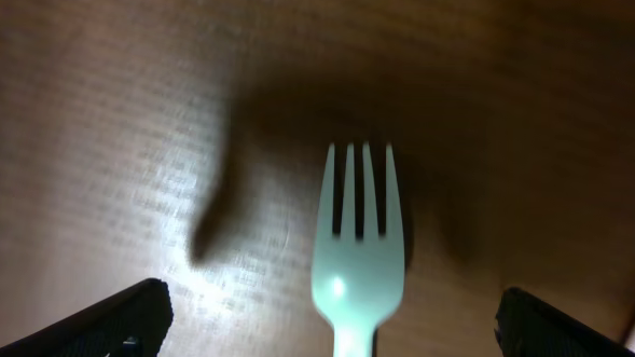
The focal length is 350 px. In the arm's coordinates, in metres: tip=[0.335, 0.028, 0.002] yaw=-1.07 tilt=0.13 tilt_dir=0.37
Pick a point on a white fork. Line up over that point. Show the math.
White fork: at (357, 264)
Spot straight below the gripper: (330, 303)
Offset right in the picture ≈ 0.008 m
Offset up in the picture ≈ 0.011 m
Picture right, in the arm's axes = (cos(yaw), sin(yaw)) = (cos(-1.07), sin(-1.07)) = (0.480, -0.877)
Picture up, in the arm's axes = (-sin(yaw), cos(yaw)) = (0.877, 0.480)
Move = offset right × picture right + offset up × picture up = 0.008 × (0.480, -0.877) + 0.011 × (0.877, 0.480) = (0.013, -0.002) m
Target = tip + move = (0.335, 0.028) + (0.013, -0.002) = (0.348, 0.026) m
Length of the move = √(0.013² + (-0.002)²) = 0.013 m
Lined up already (within 0.02 m)? 0.013 < 0.02, so yes
